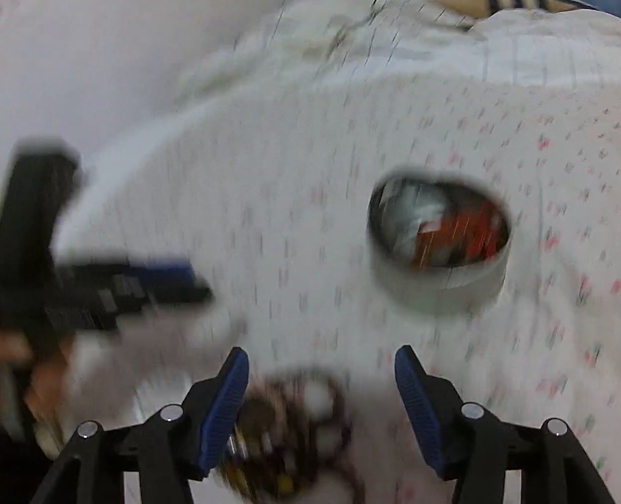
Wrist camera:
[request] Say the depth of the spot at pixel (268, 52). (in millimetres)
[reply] approximately 662 millimetres
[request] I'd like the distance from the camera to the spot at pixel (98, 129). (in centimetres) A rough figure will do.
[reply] approximately 60 centimetres
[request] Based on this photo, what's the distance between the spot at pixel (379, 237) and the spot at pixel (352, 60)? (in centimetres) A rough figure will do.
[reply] approximately 65 centimetres
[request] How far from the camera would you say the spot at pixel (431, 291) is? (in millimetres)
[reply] approximately 167 millimetres
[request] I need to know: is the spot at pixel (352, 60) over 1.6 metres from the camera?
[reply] no
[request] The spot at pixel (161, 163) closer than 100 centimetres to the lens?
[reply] yes
